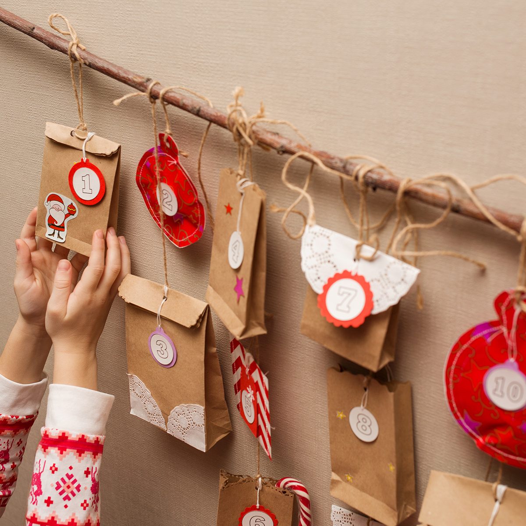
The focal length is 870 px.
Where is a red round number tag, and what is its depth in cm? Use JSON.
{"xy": [346, 300], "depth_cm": 84.9}
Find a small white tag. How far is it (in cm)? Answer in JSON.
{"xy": [345, 299], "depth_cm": 85.0}
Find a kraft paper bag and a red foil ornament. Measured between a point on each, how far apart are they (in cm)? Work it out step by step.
Kraft paper bag: pixel (191, 368), depth ≈ 104.5 cm
Red foil ornament: pixel (172, 194), depth ≈ 102.5 cm
Gap across the image ≈ 21.0 cm
Depth gap = 104.5 − 102.5 = 2.0 cm
Straight-line distance = √(gap across the image² + depth gap²) = √(21.0² + 2.0²) = 21.1 cm
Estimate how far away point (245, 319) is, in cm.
93.5
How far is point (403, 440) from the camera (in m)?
0.917
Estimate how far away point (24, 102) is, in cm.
119.2
